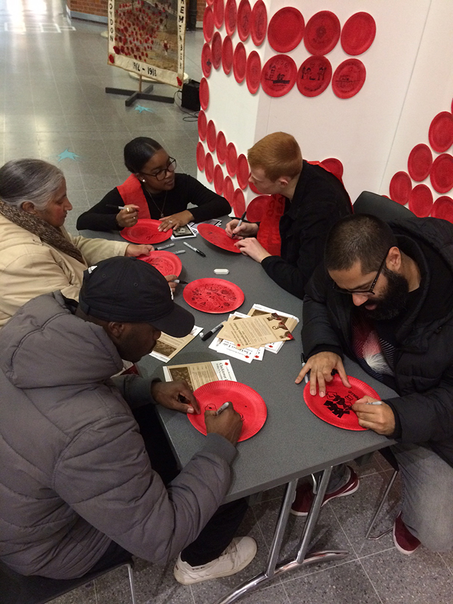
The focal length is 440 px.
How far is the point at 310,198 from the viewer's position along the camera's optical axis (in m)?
2.13

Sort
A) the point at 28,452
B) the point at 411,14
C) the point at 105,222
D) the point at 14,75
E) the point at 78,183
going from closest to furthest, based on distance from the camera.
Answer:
the point at 28,452
the point at 105,222
the point at 411,14
the point at 78,183
the point at 14,75

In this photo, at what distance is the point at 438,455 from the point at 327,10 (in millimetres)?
2518

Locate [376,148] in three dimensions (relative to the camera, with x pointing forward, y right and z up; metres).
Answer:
(3.28, 1.12, 1.15)

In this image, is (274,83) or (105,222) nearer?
(105,222)

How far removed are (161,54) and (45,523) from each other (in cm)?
574

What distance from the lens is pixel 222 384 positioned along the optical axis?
58.2 inches

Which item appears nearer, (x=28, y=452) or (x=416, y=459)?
(x=28, y=452)

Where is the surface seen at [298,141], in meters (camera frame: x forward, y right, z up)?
(3.08, 0.51, 1.13)

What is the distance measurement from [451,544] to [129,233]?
6.44ft

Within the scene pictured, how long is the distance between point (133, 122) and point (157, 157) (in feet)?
14.0

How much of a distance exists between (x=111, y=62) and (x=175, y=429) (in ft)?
20.4

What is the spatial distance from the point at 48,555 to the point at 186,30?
11.8 metres

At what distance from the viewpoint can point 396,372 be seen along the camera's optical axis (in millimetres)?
1520

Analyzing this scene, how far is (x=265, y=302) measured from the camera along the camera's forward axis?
1.91m

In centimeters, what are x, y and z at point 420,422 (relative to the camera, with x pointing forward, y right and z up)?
(139, 61, -38)

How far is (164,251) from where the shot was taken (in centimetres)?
215

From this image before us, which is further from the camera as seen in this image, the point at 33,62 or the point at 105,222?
the point at 33,62

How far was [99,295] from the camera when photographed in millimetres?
1128

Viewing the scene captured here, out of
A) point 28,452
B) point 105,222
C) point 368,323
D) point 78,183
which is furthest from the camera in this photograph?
point 78,183

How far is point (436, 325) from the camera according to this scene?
146 cm

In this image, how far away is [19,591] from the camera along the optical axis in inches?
48.2

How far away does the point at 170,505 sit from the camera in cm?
111
